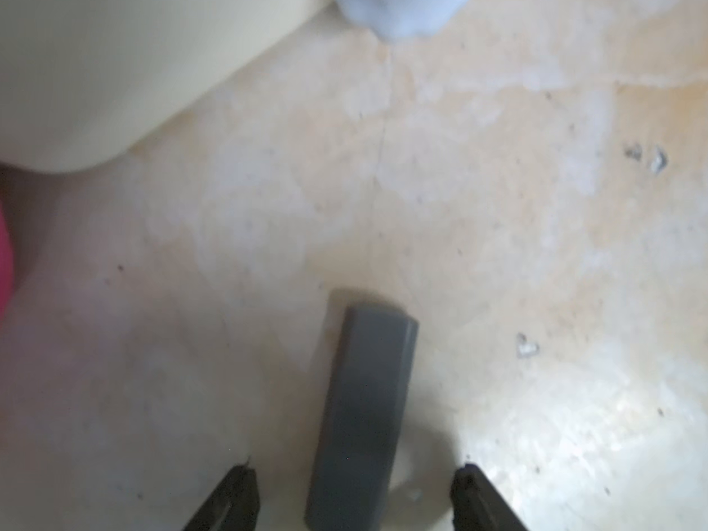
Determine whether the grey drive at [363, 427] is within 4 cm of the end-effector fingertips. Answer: yes
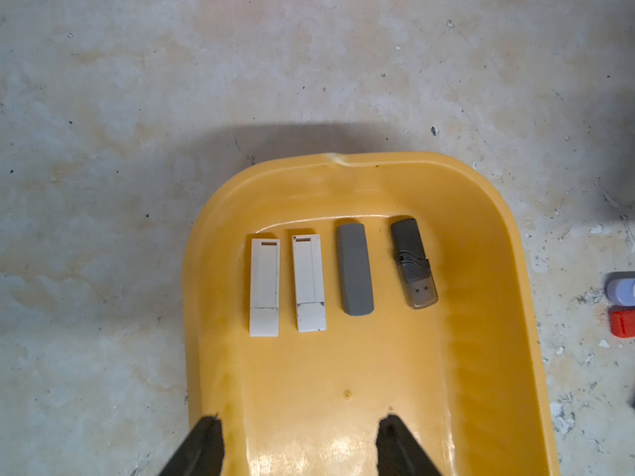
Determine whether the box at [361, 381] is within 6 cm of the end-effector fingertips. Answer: no
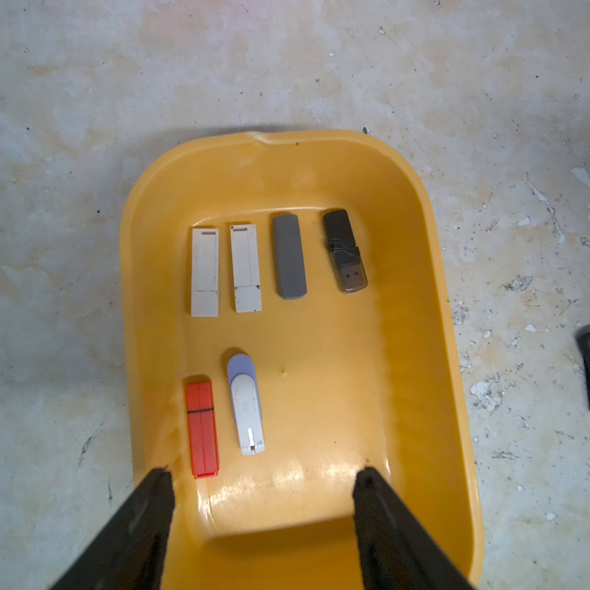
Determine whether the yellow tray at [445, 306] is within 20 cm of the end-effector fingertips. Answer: yes
